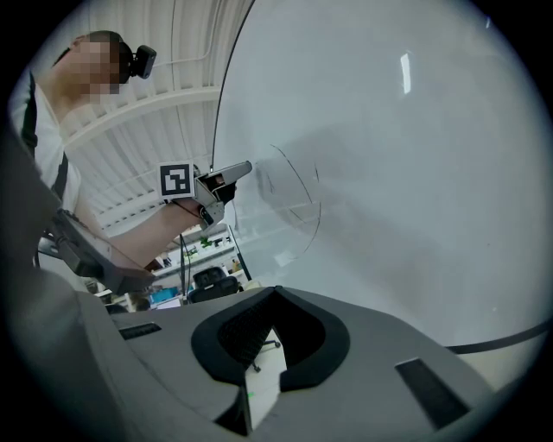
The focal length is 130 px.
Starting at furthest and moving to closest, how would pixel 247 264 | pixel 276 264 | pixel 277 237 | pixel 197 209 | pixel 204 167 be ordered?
pixel 204 167, pixel 247 264, pixel 276 264, pixel 277 237, pixel 197 209

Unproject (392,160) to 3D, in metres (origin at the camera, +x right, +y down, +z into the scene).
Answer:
(0.129, -0.065, 0.109)

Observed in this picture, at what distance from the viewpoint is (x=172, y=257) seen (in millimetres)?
1908

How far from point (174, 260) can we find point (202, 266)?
884mm

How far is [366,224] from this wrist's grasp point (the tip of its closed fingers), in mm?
145

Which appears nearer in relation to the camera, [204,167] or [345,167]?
[345,167]

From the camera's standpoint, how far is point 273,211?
1.095 feet

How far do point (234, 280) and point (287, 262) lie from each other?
113.6 centimetres

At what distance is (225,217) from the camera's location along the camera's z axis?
0.798m

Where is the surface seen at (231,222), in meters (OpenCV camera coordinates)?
(-0.253, 0.019, 0.709)

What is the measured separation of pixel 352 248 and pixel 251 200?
1.077ft

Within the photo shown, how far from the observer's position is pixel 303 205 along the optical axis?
0.244 meters

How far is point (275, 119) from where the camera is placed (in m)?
0.236

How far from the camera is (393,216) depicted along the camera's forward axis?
12.4 cm

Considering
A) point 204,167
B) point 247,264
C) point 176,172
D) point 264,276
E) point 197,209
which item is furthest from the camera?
point 204,167

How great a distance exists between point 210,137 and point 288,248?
2.276 meters

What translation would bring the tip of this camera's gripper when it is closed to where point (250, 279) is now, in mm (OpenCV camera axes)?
(-146, 303, 613)

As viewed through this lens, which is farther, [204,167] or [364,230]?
[204,167]

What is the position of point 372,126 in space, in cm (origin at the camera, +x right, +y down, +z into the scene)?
(11.3, -10.8, 11.3)

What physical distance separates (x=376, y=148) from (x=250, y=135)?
1.054 feet

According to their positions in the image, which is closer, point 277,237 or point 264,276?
point 277,237

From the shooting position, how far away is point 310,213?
0.234 metres

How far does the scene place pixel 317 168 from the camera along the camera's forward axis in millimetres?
196

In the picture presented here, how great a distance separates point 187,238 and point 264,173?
7.891 feet

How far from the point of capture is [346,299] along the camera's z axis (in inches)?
8.10

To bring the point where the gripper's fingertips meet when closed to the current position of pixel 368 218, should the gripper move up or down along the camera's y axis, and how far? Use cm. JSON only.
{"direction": "up", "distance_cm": 5.3}

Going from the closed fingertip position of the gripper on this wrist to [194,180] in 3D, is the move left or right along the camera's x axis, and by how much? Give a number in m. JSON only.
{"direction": "left", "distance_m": 0.138}
